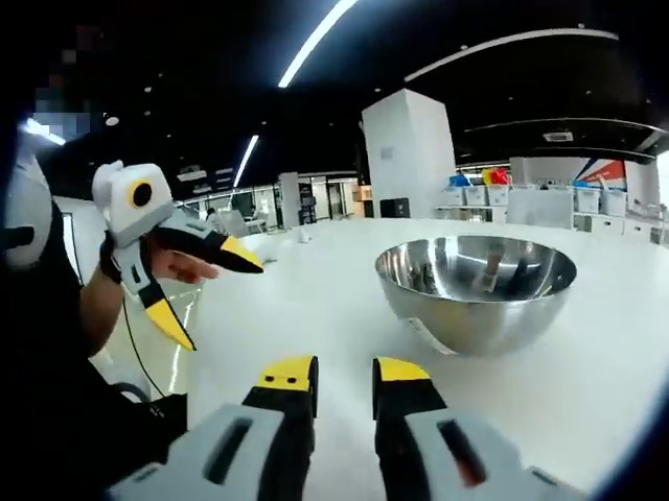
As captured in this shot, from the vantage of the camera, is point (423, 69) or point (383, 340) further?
point (423, 69)

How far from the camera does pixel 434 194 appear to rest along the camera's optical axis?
2873 mm

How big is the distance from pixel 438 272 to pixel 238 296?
35.7cm

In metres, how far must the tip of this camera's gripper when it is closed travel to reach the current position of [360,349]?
0.099

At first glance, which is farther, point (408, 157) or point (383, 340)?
point (408, 157)

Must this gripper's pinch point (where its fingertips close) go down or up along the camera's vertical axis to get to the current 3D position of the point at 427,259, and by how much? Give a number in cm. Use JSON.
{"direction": "up", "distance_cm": 4.6}

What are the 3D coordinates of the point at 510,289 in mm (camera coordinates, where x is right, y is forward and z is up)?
(169, 176, -39)

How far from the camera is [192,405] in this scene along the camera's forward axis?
4.96 inches

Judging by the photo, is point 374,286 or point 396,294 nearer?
point 396,294

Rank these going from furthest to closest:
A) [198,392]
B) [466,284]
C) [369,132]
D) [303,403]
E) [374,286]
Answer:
[369,132] > [374,286] > [466,284] > [198,392] > [303,403]

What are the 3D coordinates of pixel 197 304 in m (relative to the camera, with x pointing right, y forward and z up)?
(-0.295, 0.359, -0.106)

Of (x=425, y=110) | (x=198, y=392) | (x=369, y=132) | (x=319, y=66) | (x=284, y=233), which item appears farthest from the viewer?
(x=369, y=132)

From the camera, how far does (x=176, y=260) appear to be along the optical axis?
21.7 cm

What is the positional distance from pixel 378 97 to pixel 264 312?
3.857m

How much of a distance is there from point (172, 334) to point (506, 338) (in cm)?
23.0

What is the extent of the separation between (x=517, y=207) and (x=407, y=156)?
6.881ft

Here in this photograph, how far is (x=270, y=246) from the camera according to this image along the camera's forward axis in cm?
94.0

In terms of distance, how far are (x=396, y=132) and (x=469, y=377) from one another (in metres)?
3.367

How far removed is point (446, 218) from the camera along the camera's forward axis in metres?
2.846

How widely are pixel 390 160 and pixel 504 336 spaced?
3371 mm

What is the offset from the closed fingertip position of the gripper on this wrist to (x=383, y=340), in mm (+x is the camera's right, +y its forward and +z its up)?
(30, 96, -42)

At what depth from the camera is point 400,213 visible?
2852 mm

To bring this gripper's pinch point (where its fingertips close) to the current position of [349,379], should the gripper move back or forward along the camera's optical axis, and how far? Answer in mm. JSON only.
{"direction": "forward", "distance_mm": 44}

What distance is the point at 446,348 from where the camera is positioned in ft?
0.439

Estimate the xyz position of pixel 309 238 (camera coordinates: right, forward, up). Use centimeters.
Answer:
(-16.0, 100.3, 5.9)

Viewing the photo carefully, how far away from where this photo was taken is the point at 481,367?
0.490 ft

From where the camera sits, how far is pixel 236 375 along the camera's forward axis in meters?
0.177
